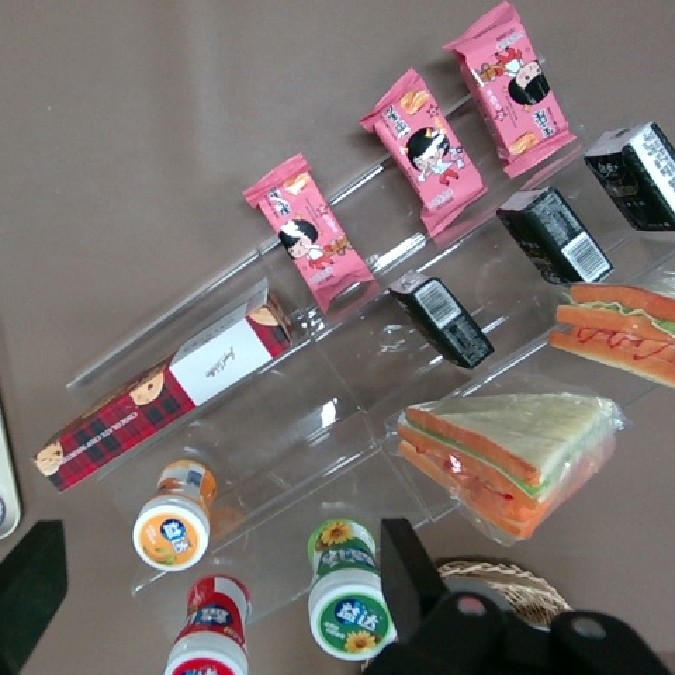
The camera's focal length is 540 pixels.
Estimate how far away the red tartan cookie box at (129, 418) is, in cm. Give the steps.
True span ≈ 24.1 cm
Endpoints: (46, 475), (283, 314)
Span in the image = √((283 − 46)² + (475 − 314)²) = 287 px
Distance from the camera = focal length × true span ÷ span in the image = 540 × 24.1 ÷ 287 = 45.3 cm
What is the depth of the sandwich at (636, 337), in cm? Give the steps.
True span ≈ 5.3 cm
Endpoints: (626, 368), (655, 283)
Span in the image = √((655 − 626)² + (368 − 283)²) = 90 px
Distance from the camera = focal length × true span ÷ span in the image = 540 × 5.3 ÷ 90 = 31.8 cm
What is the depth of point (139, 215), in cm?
51.9
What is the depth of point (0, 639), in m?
0.106
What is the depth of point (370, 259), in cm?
51.6
